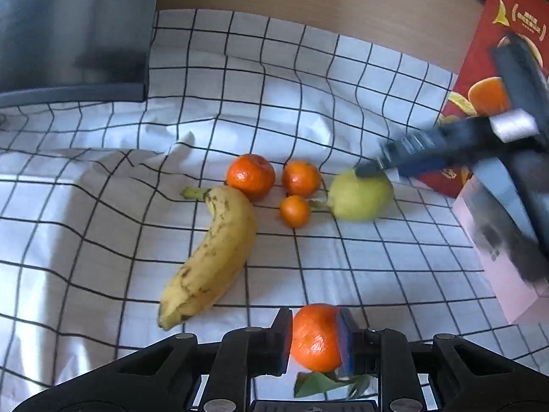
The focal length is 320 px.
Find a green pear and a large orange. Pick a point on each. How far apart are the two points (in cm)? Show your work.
Green pear: pixel (360, 201), depth ≈ 30.6 cm
Large orange: pixel (250, 174), depth ≈ 28.9 cm
Gap in the image plane ≈ 10.8 cm
Depth gap = 30.6 - 28.9 = 1.7 cm
Total distance = sqrt(gap in the image plane^2 + depth gap^2) = sqrt(10.8^2 + 1.7^2) = 10.9 cm
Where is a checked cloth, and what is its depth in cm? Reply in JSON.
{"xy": [100, 264], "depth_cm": 20.1}
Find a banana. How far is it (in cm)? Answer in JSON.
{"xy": [211, 255], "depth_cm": 21.2}
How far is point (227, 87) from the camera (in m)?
0.330
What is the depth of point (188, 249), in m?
0.250
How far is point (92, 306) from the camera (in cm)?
18.1
